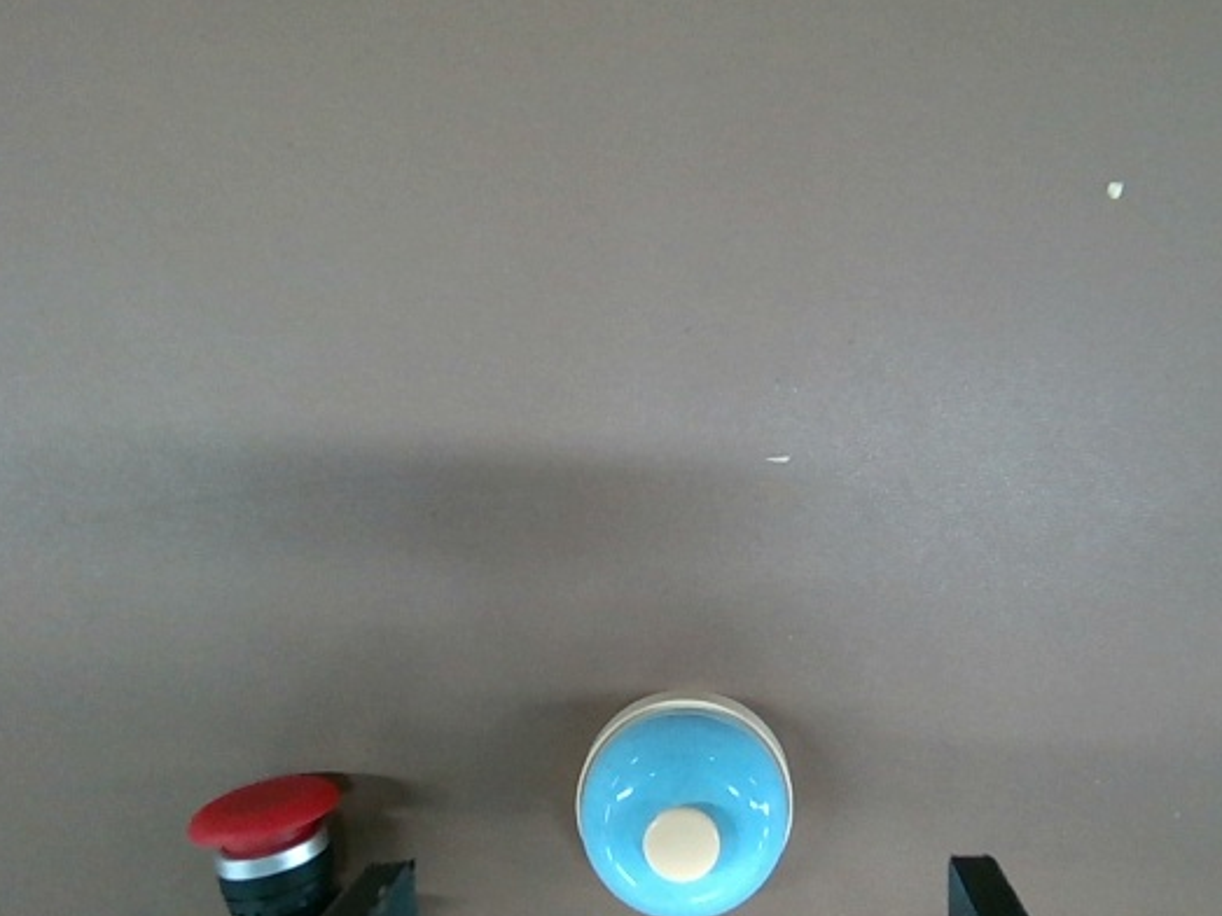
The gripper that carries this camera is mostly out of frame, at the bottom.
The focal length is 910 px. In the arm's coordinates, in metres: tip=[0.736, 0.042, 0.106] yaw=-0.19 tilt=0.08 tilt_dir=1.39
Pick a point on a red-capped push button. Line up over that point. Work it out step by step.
Red-capped push button: at (272, 816)
Spot straight below the gripper: (698, 757)
Gap right in the image: about -0.118 m
Gap up in the image: about -0.016 m
Image right, in the arm's axes = (cos(yaw), sin(yaw)) = (cos(-0.19), sin(-0.19)) = (0.982, -0.189)
Image up, in the arm's axes = (-sin(yaw), cos(yaw)) = (0.189, 0.982)
Move = gap right * image right + gap up * image up = -0.118 * (0.982, -0.189) + (-0.016) * (0.189, 0.982) = (-0.119, 0.007) m
Goal = tip + move = (0.736, 0.042) + (-0.119, 0.007) = (0.617, 0.049) m
Distance to move = sqrt((-0.119)^2 + 0.007^2) = 0.119 m
Lined up before moving (within 0.02 m)? 0.119 >= 0.02, so no
